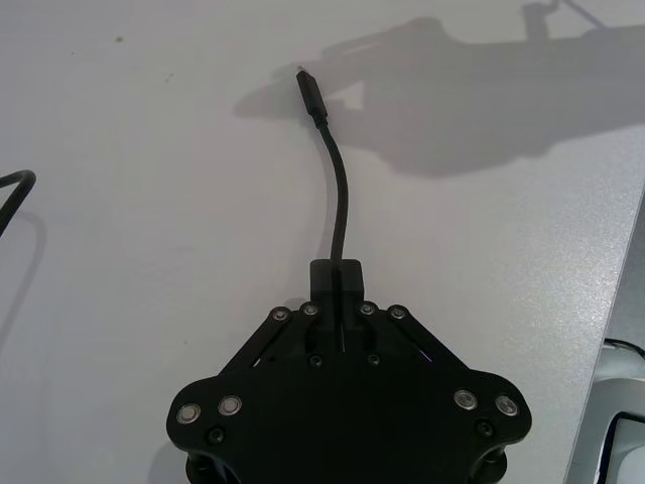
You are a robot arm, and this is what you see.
The range from the camera to pixel column 508, row 168 is 21 centimetres.
Looking through the camera, pixel column 374, row 354 is about 12 centimetres away.
Relative to the camera, pixel column 204, row 285 sits at a depth of 21 centimetres.
In the real scene, pixel column 374, row 354 and pixel column 469, row 447 are separated by 4 centimetres, point to point.
Pixel column 469, row 447 has a depth from the camera of 10 centimetres.
The depth of pixel column 145, row 375 is 20 centimetres.
The z-distance from the camera to pixel column 180, row 282 is 21 centimetres.
